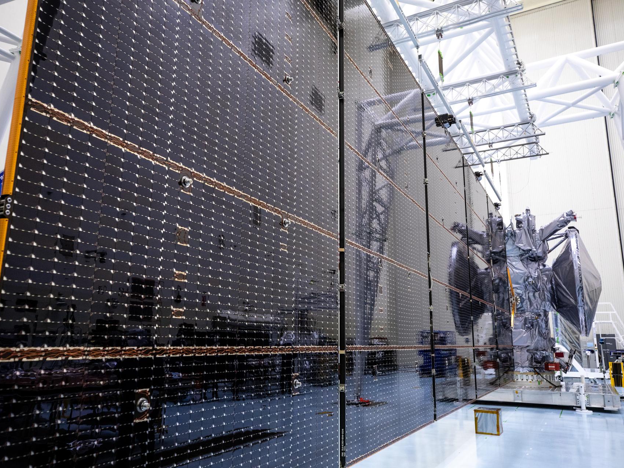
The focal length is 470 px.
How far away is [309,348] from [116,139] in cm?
205

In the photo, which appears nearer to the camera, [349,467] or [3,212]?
[3,212]

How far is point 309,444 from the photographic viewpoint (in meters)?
3.29

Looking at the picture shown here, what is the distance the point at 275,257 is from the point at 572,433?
720 centimetres

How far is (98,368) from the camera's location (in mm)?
1834

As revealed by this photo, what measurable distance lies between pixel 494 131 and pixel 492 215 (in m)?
3.33

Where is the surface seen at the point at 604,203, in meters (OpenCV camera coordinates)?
(14.07, -1.47, 22.55)

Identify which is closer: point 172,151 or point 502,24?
point 172,151

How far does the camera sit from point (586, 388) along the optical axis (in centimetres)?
1070

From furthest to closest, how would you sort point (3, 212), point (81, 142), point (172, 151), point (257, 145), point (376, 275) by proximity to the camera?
point (376, 275)
point (257, 145)
point (172, 151)
point (81, 142)
point (3, 212)

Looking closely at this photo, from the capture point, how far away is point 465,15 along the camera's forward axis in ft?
31.2

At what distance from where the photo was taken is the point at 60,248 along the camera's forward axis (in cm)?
173

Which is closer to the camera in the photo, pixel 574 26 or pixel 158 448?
pixel 158 448

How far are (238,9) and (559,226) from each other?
13.6 metres

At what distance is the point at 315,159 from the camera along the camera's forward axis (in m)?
3.83

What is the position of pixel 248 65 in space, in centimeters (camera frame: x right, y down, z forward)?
(-41, -108, 300)

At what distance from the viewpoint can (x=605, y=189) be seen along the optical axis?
2262 cm

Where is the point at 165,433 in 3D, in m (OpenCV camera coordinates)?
(-0.66, 0.89, 2.10)

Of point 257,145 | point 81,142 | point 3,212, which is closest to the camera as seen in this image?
point 3,212

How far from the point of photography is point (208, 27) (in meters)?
2.63

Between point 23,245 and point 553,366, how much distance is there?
43.2ft

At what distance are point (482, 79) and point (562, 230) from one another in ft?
23.5

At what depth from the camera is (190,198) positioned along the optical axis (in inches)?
94.8
